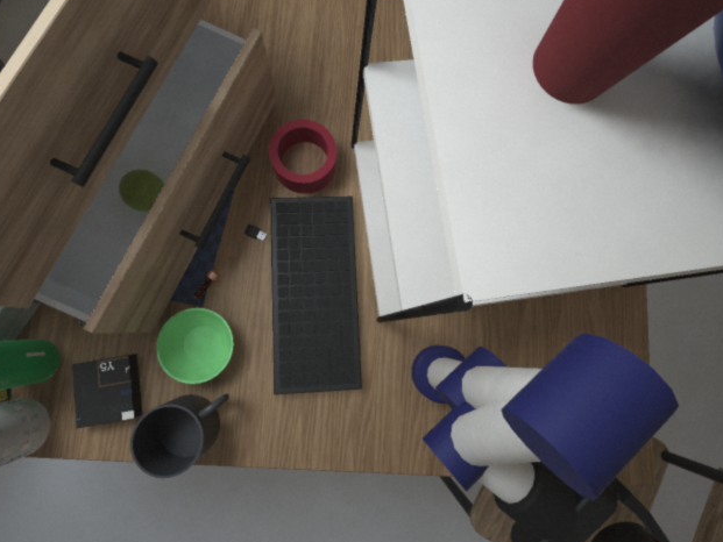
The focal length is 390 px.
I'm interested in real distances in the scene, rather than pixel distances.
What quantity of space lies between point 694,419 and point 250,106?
1943 millimetres

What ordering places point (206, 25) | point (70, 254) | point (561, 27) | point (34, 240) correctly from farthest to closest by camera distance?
point (70, 254) > point (206, 25) > point (34, 240) > point (561, 27)

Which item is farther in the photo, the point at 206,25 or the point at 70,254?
the point at 70,254

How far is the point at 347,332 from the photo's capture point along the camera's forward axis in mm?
593

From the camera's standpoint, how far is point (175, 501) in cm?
135.5

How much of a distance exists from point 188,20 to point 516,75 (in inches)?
16.04

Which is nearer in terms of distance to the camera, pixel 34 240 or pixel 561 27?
pixel 561 27

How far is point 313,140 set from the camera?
25.10 inches

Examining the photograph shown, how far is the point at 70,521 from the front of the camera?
132.2 centimetres

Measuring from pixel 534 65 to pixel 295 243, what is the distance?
0.43 meters

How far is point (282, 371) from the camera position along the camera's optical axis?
1.893ft

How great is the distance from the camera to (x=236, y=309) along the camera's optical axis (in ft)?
1.97

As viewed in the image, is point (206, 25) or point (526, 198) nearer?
point (526, 198)

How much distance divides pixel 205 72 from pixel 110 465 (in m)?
1.37

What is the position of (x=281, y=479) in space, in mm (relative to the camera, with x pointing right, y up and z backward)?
(-284, -742, -1391)

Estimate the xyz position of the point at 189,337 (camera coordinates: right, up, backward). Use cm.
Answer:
(-25.7, -10.0, -58.6)

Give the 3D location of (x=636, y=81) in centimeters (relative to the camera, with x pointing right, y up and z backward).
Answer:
(17.8, 12.3, -25.4)

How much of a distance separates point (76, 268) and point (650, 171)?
692mm

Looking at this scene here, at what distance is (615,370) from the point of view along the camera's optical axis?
214 millimetres

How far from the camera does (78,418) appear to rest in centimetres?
53.9

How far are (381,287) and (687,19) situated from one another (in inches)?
18.65

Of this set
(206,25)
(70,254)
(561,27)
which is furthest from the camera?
(70,254)

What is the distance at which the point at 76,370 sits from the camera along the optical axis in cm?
54.8
